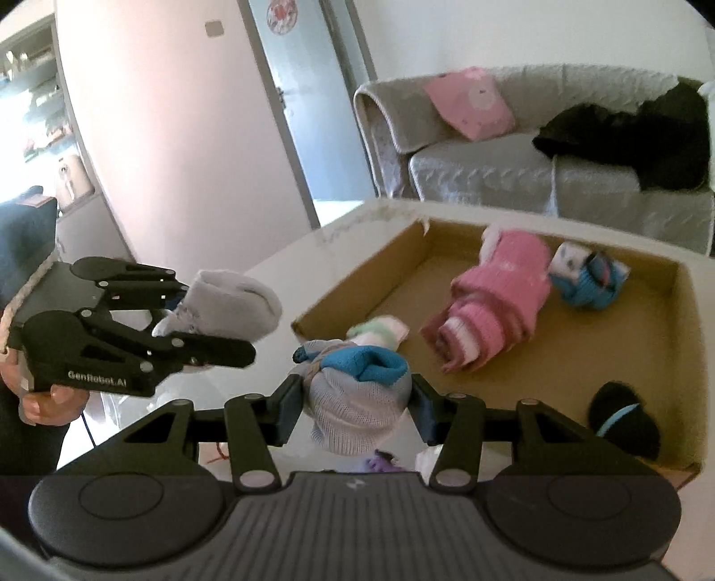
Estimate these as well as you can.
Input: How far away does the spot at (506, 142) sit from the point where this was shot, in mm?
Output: I'd estimate 1094 millimeters.
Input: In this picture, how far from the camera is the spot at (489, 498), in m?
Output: 0.048 meters.
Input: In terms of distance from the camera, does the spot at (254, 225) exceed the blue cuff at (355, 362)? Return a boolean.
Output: True
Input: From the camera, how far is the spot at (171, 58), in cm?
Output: Somewhere near 92.8 centimeters.
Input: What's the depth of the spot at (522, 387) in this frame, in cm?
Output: 22.1 centimeters.
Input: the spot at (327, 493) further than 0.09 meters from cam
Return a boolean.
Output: False
